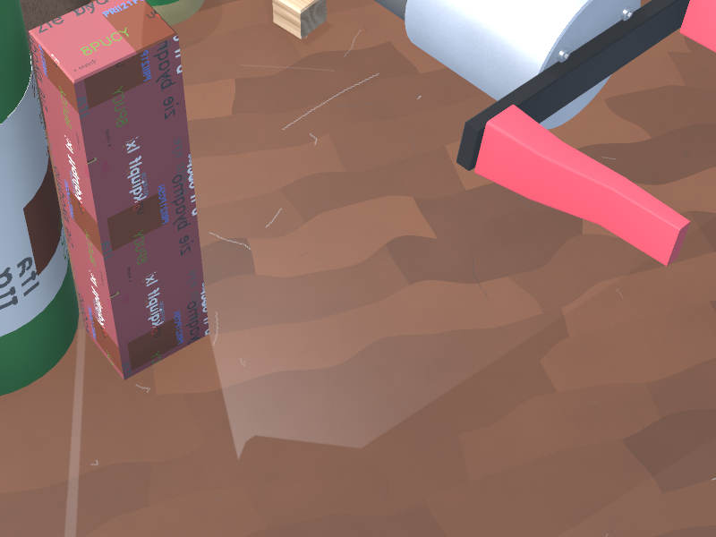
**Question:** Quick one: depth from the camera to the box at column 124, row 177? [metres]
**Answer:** 0.702

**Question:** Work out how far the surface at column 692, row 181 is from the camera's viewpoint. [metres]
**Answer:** 0.868

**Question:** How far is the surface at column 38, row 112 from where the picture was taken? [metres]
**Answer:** 0.710

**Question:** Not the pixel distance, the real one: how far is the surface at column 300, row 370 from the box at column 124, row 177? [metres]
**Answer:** 0.141

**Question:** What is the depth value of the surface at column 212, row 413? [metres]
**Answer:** 0.782

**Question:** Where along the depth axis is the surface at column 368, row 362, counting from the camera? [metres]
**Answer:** 0.799

